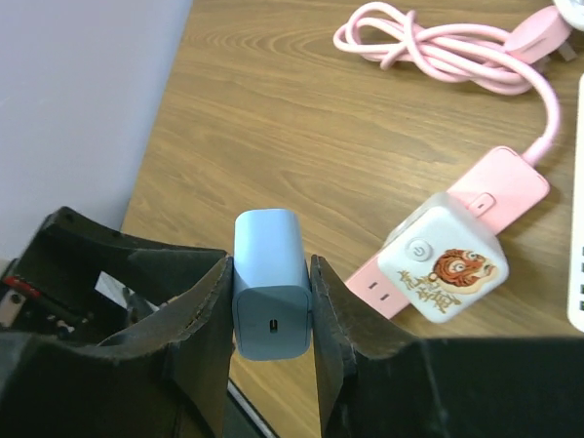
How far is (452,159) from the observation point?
1.009 feet

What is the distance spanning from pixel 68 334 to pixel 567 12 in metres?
0.364

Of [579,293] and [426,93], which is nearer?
[579,293]

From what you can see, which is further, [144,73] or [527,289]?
[144,73]

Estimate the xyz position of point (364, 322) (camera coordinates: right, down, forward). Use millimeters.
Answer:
(16, 23, 84)

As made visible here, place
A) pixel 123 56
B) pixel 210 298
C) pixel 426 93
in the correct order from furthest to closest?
pixel 123 56, pixel 426 93, pixel 210 298

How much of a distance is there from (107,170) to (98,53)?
0.671 ft

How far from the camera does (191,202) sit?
21.95 inches

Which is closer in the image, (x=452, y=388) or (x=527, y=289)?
(x=452, y=388)

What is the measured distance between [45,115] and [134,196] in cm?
18.9

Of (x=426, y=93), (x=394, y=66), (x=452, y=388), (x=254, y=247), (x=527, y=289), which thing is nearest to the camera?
(x=452, y=388)

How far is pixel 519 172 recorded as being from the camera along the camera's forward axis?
24.4cm

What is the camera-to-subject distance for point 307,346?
136mm

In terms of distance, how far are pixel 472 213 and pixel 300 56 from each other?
0.284 metres

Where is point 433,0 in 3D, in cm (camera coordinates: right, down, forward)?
(12.5, -19.2, 33.6)

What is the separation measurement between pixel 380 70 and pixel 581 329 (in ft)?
0.864

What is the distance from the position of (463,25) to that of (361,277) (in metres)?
0.205

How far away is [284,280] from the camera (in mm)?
124

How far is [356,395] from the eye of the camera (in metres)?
0.055

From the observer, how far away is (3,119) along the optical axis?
1.928 ft

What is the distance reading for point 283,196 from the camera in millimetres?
431

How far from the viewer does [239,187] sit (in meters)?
0.487

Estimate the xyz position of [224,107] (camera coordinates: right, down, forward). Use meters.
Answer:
(-0.093, -0.154, 0.532)
